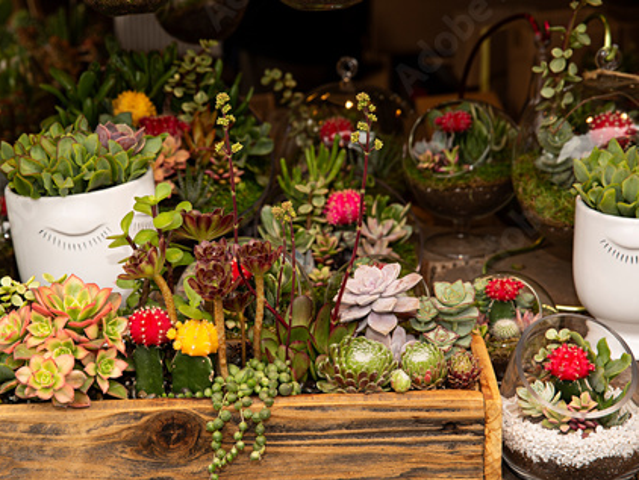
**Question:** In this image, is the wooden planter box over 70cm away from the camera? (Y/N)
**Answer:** Y.

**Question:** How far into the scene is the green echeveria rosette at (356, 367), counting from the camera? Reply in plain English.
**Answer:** From the look of it, the green echeveria rosette at (356, 367) is 108.9cm from the camera.

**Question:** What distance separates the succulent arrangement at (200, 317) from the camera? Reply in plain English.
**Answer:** From the look of it, the succulent arrangement at (200, 317) is 112.7cm from the camera.

